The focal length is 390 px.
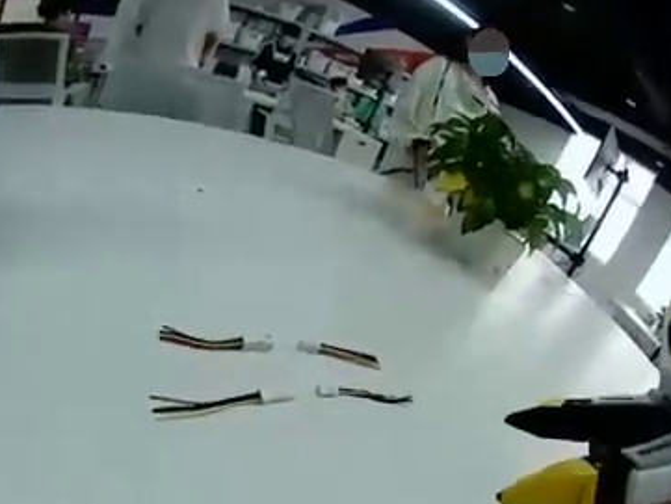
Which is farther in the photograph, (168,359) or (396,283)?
(396,283)

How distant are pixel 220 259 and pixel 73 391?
0.756ft

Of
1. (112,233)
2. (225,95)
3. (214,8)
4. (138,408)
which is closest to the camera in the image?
(138,408)

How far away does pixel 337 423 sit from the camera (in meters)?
0.266

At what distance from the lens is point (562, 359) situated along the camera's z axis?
0.607 metres

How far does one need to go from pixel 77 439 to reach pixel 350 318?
11.50 inches

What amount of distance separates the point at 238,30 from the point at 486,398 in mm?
6242

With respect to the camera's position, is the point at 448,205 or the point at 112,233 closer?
the point at 112,233

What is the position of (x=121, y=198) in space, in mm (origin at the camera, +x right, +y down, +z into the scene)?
(-267, -81, 447)

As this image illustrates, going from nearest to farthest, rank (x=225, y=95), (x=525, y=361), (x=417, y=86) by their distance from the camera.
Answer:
(x=525, y=361) < (x=225, y=95) < (x=417, y=86)

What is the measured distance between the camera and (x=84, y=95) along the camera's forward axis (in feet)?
6.681

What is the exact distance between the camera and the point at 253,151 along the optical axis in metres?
0.954

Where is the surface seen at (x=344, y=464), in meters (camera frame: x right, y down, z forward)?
(0.008, 0.140, 0.234)

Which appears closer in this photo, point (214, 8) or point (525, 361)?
point (525, 361)

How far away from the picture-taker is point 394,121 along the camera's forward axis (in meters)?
1.692

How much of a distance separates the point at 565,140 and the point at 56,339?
6.693m

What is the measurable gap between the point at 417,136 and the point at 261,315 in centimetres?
142.5

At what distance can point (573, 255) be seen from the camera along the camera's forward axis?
195.6 centimetres

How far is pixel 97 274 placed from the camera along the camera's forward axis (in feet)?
0.980

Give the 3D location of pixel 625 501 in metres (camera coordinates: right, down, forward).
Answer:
(0.163, 0.119, 0.136)

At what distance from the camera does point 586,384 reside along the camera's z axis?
575 millimetres

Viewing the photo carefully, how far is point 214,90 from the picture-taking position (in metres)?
1.193

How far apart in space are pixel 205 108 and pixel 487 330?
1.082 metres
